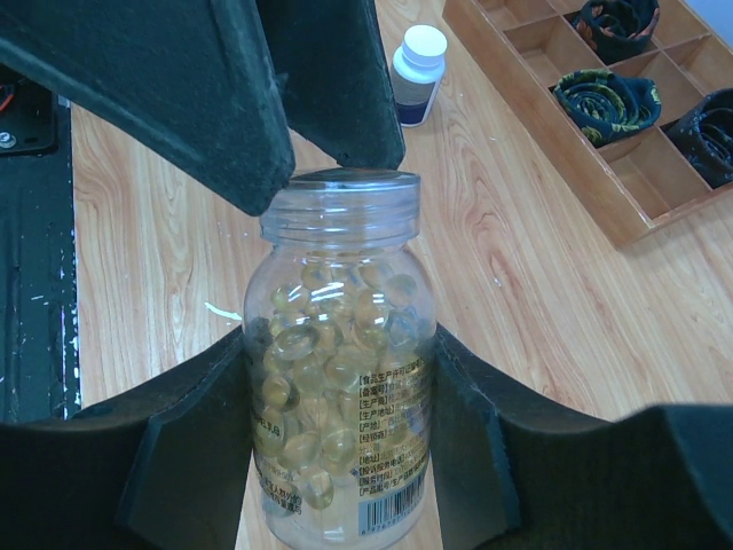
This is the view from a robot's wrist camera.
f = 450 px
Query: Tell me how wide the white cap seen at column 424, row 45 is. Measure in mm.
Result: ~38 mm
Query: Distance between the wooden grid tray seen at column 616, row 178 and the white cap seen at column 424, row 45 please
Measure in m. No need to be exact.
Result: ~0.21 m
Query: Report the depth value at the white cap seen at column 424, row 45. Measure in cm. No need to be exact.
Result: ~39 cm
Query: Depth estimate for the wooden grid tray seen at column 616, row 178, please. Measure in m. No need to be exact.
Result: ~0.41 m
